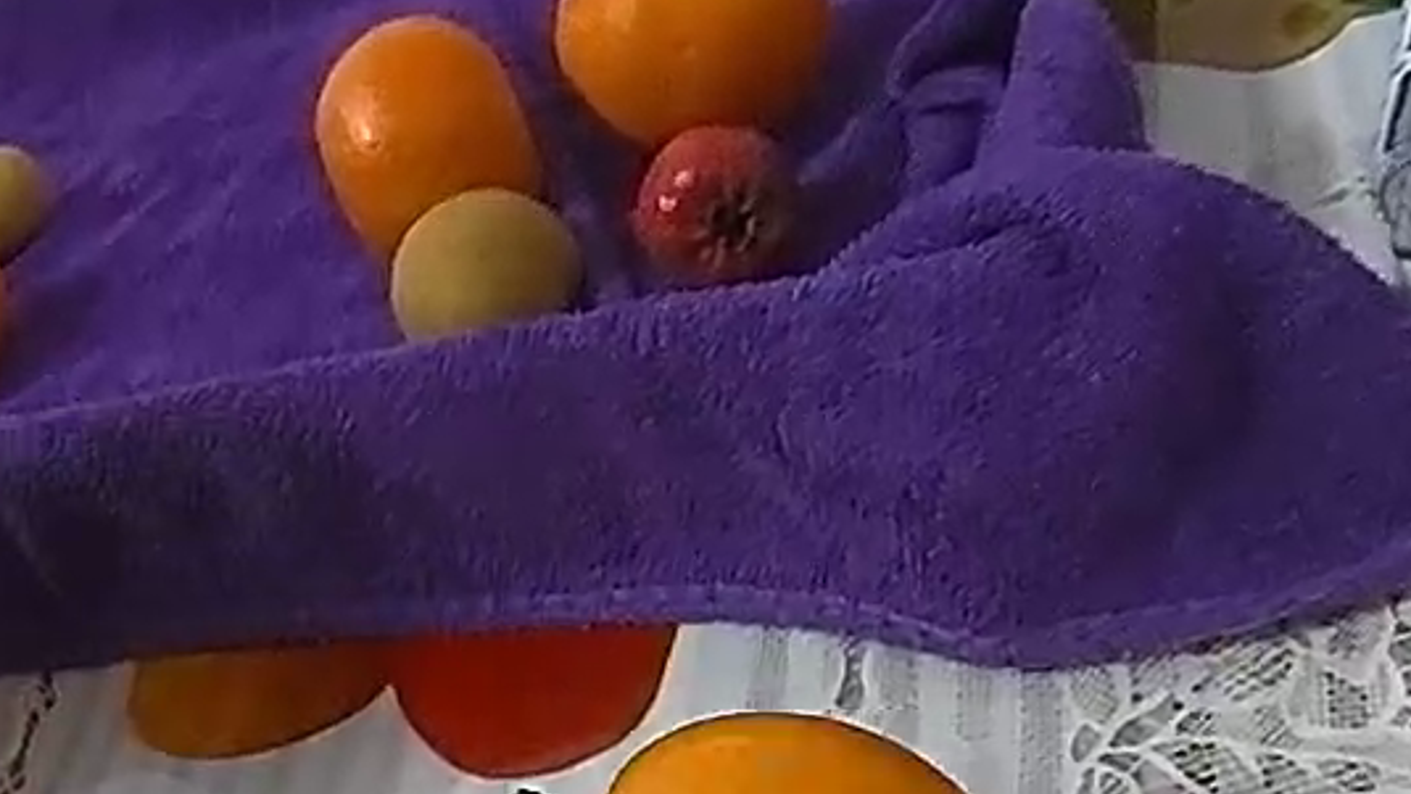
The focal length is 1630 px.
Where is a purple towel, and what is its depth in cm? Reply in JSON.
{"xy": [1056, 404], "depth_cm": 16.3}
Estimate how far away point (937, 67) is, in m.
0.24
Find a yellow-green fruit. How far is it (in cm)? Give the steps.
Pixel: (486, 262)
Endpoints: (391, 276), (572, 240)
Apparent size = √((572 − 391)² + (276 − 240)²) = 185 px
Real size ≈ 2.6 cm
Depth = focal length × real size / apparent size = 1630 × 2.6 / 185 = 22.9 cm
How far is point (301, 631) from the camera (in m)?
0.21
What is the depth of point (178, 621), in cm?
21.3
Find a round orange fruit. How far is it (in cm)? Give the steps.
Pixel: (692, 11)
Endpoints: (555, 45), (828, 3)
Apparent size = √((828 − 555)² + (45 − 3)²) = 276 px
Real size ≈ 4.4 cm
Depth = focal length × real size / apparent size = 1630 × 4.4 / 276 = 26.0 cm
